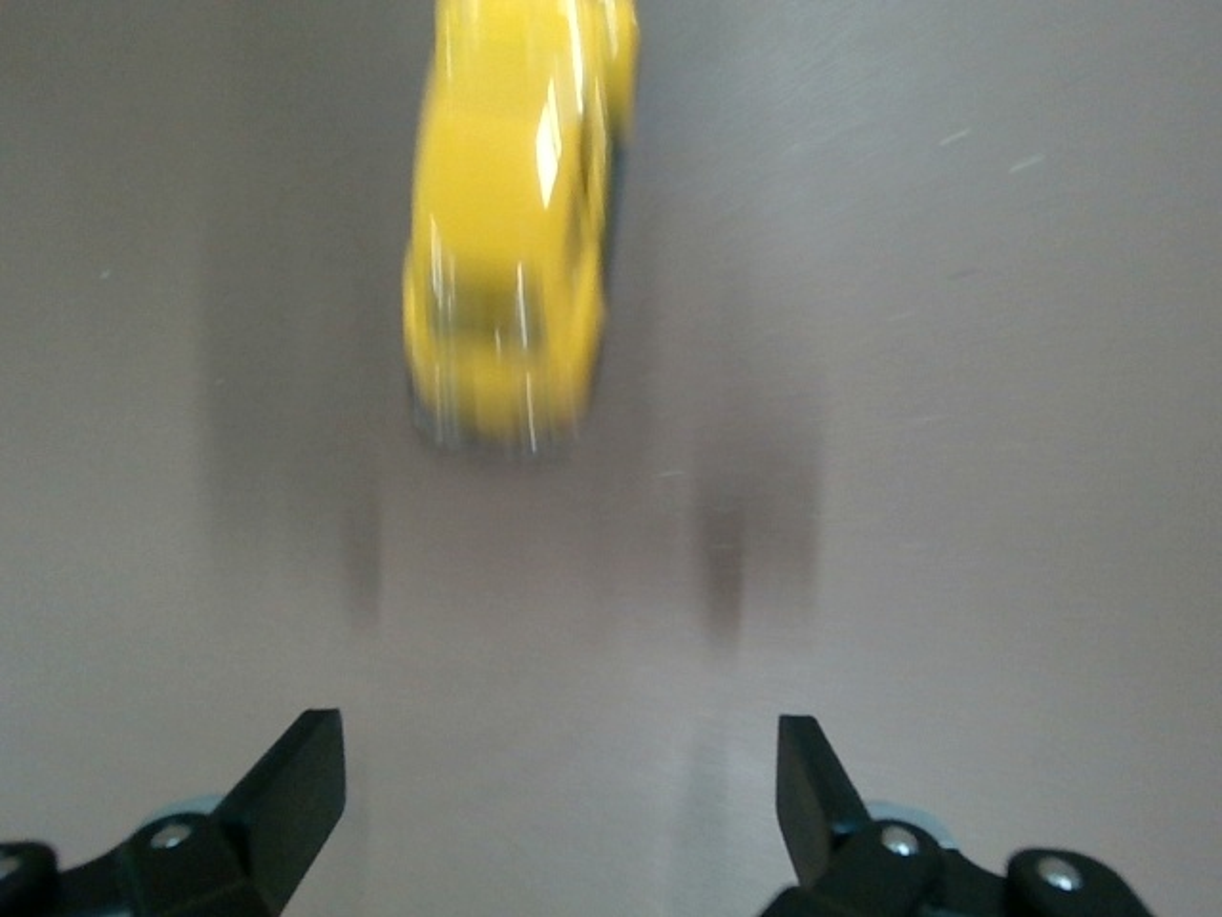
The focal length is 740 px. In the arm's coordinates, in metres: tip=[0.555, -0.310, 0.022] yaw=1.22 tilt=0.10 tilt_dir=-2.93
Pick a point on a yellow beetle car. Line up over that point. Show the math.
Yellow beetle car: pixel (531, 81)
Spot straight below the gripper: (577, 693)
Error right in the picture ≈ -0.003 m
Error up in the picture ≈ 0.133 m
Picture right, in the arm's axes = (cos(yaw), sin(yaw)) = (cos(1.22), sin(1.22)) = (0.344, 0.939)
Picture up, in the arm's axes = (-sin(yaw), cos(yaw)) = (-0.939, 0.344)
Move = error right * picture right + error up * picture up = -0.003 * (0.344, 0.939) + 0.133 * (-0.939, 0.344) = (-0.126, 0.043) m
Target = tip + move = (0.555, -0.310) + (-0.126, 0.043) = (0.429, -0.267) m
Distance to move = sqrt((-0.126)^2 + 0.043^2) = 0.133 m
Lined up before moving (within 0.02 m)? 0.133 >= 0.02, so no
